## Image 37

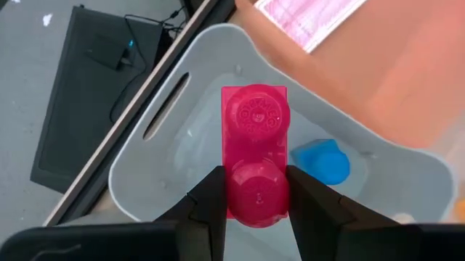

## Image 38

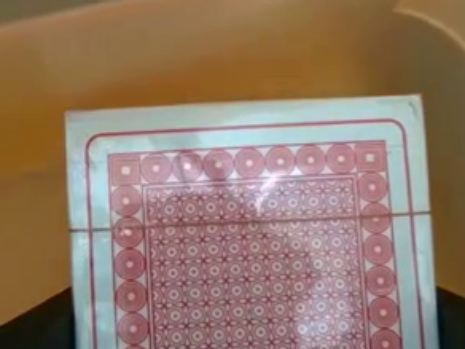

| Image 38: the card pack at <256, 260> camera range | 9.0 centimeters |
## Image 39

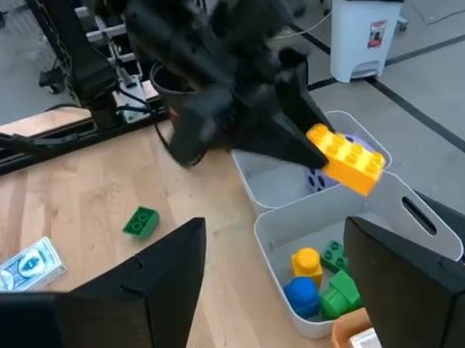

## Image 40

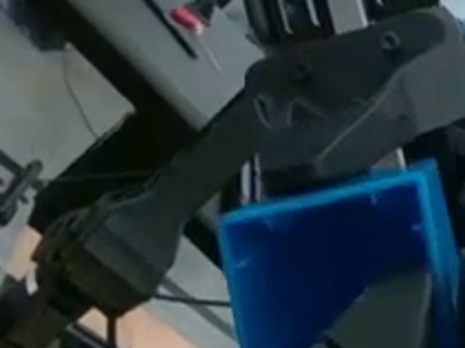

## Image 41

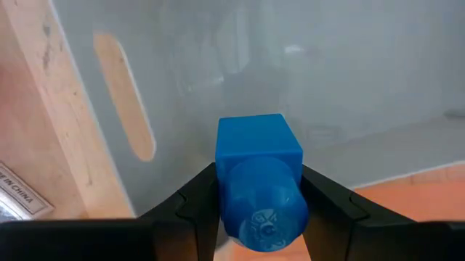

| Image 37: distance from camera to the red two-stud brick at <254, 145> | 10.1 centimeters |
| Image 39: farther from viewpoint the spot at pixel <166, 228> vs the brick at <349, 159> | the spot at pixel <166, 228> |
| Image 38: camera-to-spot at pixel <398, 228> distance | 9.3 centimeters |
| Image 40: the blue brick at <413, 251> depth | 9.9 centimeters |
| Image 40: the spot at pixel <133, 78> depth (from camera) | 91.3 centimeters |
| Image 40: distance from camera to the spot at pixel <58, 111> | 292.4 centimeters |
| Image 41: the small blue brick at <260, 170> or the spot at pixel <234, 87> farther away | the spot at pixel <234, 87> |
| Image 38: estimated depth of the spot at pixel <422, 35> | 9.3 centimeters |
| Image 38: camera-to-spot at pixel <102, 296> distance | 8.6 centimeters |
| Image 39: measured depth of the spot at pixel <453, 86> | 197.1 centimeters |
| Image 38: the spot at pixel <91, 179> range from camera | 8.9 centimeters |
